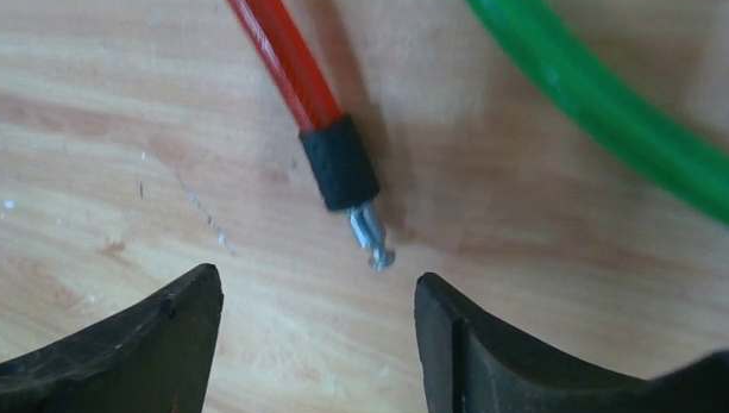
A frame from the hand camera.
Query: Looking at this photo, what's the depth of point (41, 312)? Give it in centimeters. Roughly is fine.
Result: roughly 29 cm
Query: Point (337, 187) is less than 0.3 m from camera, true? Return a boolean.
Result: true
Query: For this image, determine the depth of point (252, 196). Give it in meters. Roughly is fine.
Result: roughly 0.19 m
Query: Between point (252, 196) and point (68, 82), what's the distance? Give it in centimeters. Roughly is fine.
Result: roughly 9 cm
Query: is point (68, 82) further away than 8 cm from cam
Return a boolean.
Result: true
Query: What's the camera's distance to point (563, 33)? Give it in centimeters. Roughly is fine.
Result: roughly 11 cm
